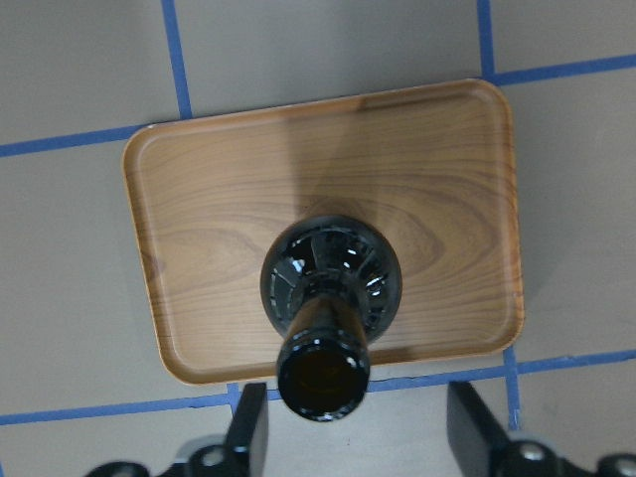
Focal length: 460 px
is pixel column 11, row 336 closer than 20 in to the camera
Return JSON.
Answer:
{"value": true}
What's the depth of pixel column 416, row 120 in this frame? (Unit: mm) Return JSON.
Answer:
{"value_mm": 362}
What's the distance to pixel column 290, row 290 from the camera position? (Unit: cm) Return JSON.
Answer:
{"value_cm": 21.3}
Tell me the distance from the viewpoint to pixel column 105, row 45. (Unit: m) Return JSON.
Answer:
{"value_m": 0.365}
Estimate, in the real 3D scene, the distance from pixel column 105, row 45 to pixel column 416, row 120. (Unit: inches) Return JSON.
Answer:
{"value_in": 10.0}
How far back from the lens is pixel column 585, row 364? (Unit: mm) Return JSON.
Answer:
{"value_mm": 394}
